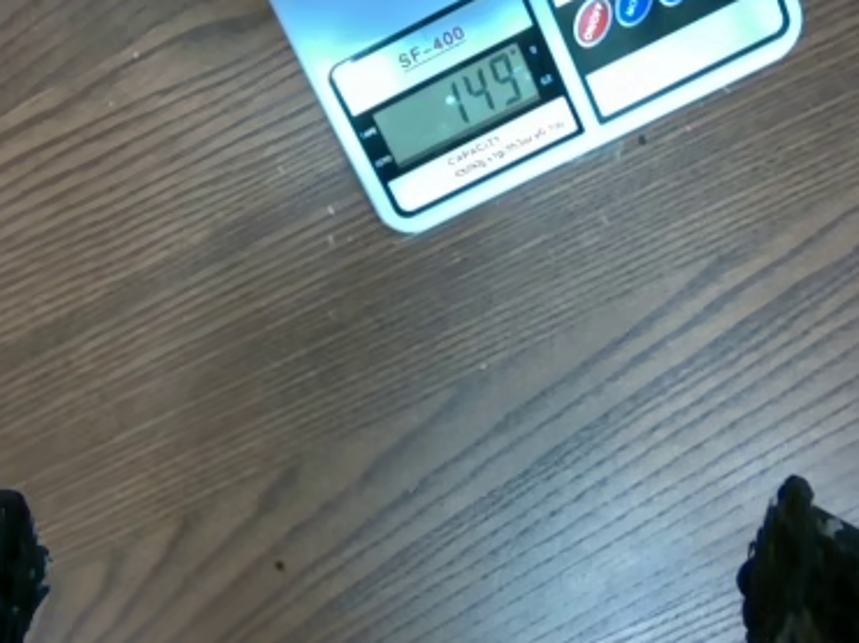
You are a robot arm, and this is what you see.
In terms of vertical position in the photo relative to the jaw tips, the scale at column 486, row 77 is further up.
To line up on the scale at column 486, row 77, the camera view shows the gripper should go up.
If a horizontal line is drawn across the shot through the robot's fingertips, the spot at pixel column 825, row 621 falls below it.
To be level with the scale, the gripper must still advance 179 millimeters.
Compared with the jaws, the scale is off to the right.
